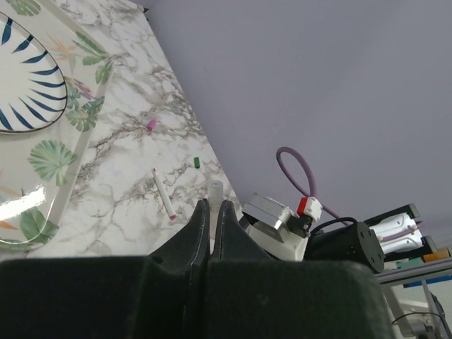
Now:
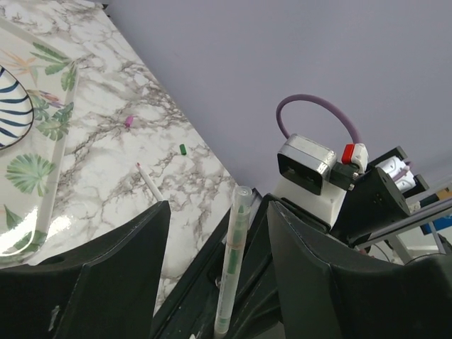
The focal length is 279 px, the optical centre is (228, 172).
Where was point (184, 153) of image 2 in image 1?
[197, 167]
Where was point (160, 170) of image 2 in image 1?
[173, 179]
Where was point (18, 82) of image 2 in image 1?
[57, 67]
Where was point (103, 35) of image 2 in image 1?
[140, 37]
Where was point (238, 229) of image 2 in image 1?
moved
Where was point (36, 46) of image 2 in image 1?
[78, 35]
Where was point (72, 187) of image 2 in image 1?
[88, 181]
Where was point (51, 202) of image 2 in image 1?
[68, 194]
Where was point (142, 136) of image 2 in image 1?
[161, 142]
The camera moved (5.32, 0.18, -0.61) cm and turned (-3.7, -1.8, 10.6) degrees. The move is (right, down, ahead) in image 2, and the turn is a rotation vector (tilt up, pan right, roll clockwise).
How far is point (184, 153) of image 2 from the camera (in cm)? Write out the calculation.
Same point in image 1: (197, 167)
Lens distortion: small
Without the rotation = (197, 167) rotated by (3.7, 1.8, -10.6) degrees = (204, 154)
Parallax in x = 204 - 184 = 20 px
Pixels from centre = 204 - 228 = -24 px
Depth = (focal length × move right - pixels from centre × move ahead) / parallax = (279 × 5.32 - (-24) × (-0.61)) / 20 = (1484.28 - 14.64) / 20 = 1469.64 / 20 = 73.5 cm
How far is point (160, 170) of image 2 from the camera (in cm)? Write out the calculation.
Same point in image 1: (173, 179)
Lens distortion: small
Without the rotation = (173, 179) rotated by (3.7, 1.8, -10.6) degrees = (183, 170)
Parallax in x = 183 - 160 = 23 px
Pixels from centre = 183 - 228 = -45 px
Depth = (focal length × move right - pixels from centre × move ahead) / parallax = (279 × 5.32 - (-45) × (-0.61)) / 23 = (1484.28 - 27.45) / 23 = 1456.83 / 23 = 63.3 cm
